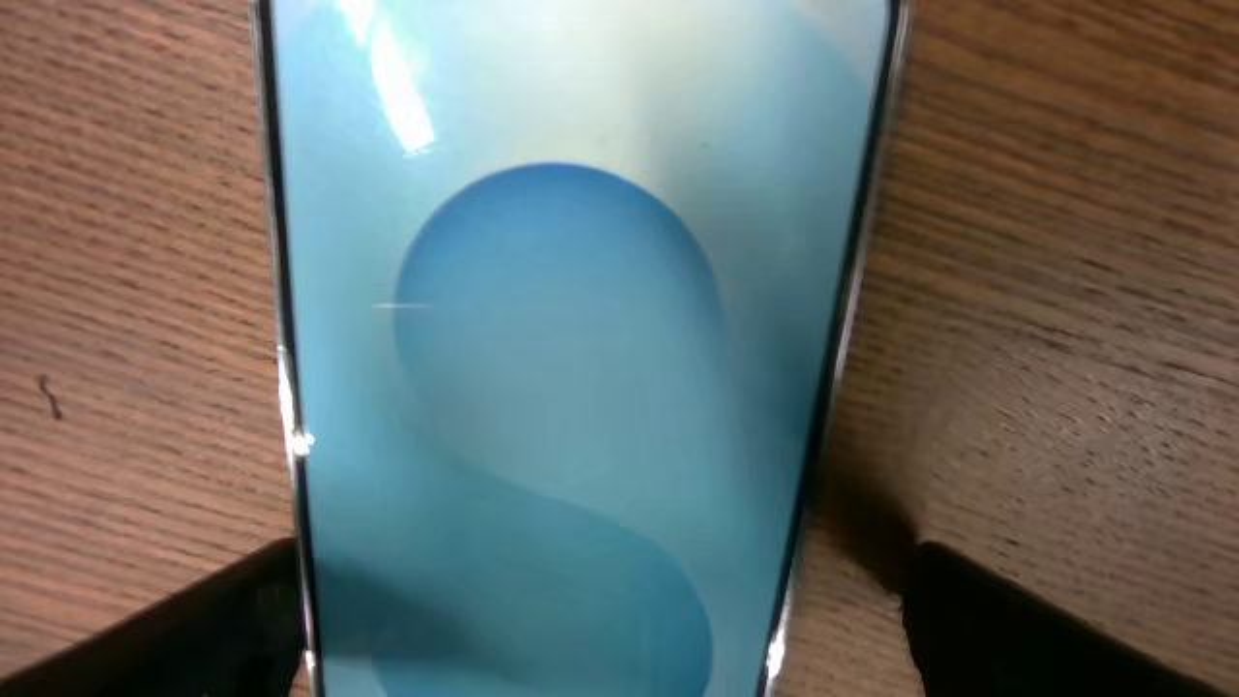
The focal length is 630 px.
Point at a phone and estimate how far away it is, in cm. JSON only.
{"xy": [570, 171], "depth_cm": 7.8}
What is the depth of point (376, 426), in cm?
8.9
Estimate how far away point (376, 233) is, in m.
0.081
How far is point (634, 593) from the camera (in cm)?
9.7
